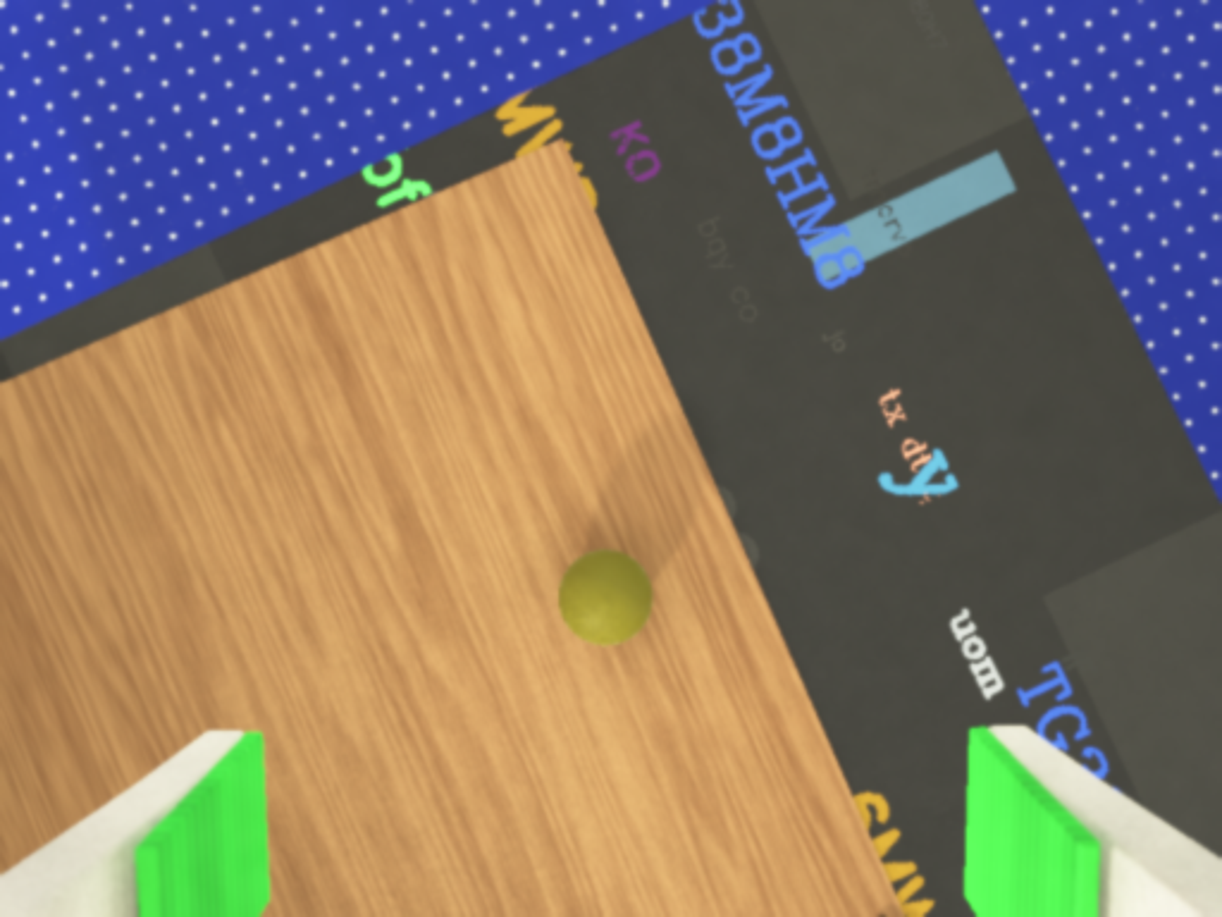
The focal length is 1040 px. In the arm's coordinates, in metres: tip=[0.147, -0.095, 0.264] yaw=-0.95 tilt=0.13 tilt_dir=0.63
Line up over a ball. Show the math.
Ball: at (605, 598)
Where the gripper would land: (616, 595)
Offset right in the picture ≈ -0.005 m
Offset up in the picture ≈ -0.002 m
Picture right, in the arm's axes = (cos(yaw), sin(yaw)) = (cos(-0.95), sin(-0.95)) = (0.582, -0.813)
Picture up, in the arm's axes = (-sin(yaw), cos(yaw)) = (0.813, 0.582)
Move = offset right × picture right + offset up × picture up = -0.005 × (0.582, -0.813) + (-0.002) × (0.813, 0.582) = (-0.005, 0.003) m
Goal = tip + move = (0.147, -0.095) + (-0.005, 0.003) = (0.142, -0.092) m
Length of the move = √((-0.005)² + 0.003²) = 0.006 m
Lined up to begin with (within 0.02 m)? 0.006 < 0.02, so yes
